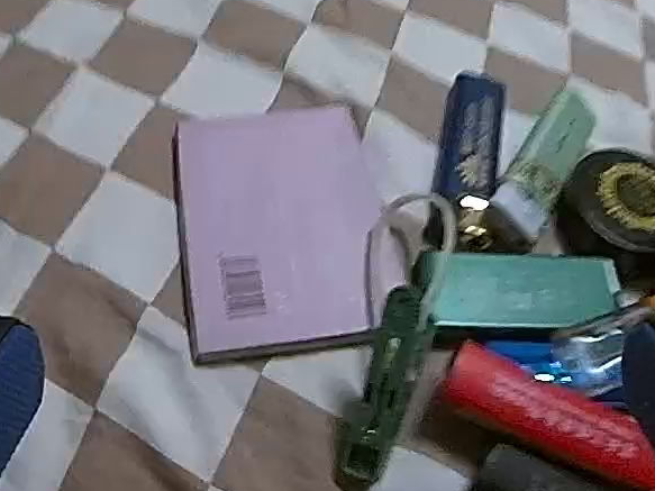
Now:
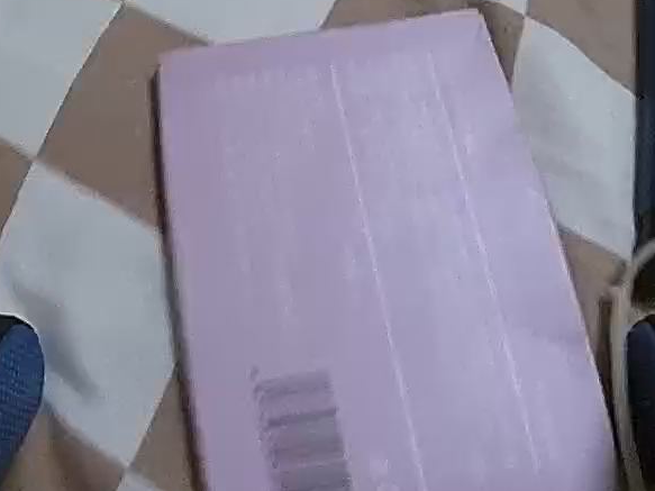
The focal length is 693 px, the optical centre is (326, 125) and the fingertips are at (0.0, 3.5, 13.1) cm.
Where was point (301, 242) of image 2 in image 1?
[247, 205]
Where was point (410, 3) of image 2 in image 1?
[311, 102]
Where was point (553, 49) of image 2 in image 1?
[388, 124]
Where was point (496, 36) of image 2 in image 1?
[356, 118]
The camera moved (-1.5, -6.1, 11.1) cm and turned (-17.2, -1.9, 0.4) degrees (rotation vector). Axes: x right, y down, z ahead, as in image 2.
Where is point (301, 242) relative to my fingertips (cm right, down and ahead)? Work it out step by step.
Match in image 1: (247, 205)
Lens distortion: small
Corrected for the turn = (247, 205) rotated by (17.2, 1.9, -0.4) degrees = (269, -4)
Shift in y = -4 - 242 = -246 px
Pixels from centre = -4 - 125 = -129 px
Depth = (focal length * move down - pixels from centre * move ahead) / shift = (693 * (-6.1) - (-129) * 11.1) / (-246) = (-4227.3 - (-1431.9)) / (-246) = -2795.4 / (-246) = 11.4 cm
Right of the camera = (x - centre x) * depth / focal length = (301 - 326) * 11.4 / 693 = -0.4 cm
Down from the camera = (y - centre y) * depth / focal length = (242 - 125) * 11.4 / 693 = 1.9 cm
From the fingertips = (right, down, depth) - fingertips = (-0.4, 1.9, 11.4) - (0.0, 3.5, 13.1) = (-0.4, -1.6, -1.7) cm
Between the fingers? no
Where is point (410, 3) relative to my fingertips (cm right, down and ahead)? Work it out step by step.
Match in image 1: (311, 102)
Lens distortion: small
Corrected for the turn = (311, 102) rotated by (17.2, 1.9, -0.4) degrees = (333, -115)
Shift in y = -115 - 3 = -118 px
Pixels from centre = -115 - 125 = -240 px
Depth = (focal length * move down - pixels from centre * move ahead) / shift = (693 * (-6.1) - (-240) * 11.1) / (-118) = (-4227.3 - (-2664)) / (-118) = -1563.3 / (-118) = 13.2 cm
Right of the camera = (x - centre x) * depth / focal length = (410 - 326) * 13.2 / 693 = 1.6 cm
Down from the camera = (y - centre y) * depth / focal length = (3 - 125) * 13.2 / 693 = -2.3 cm
From the fingertips = (right, down, depth) - fingertips = (1.6, -2.3, 13.2) - (0.0, 3.5, 13.1) = (1.6, -5.8, 0.1) cm
Between the fingers? no
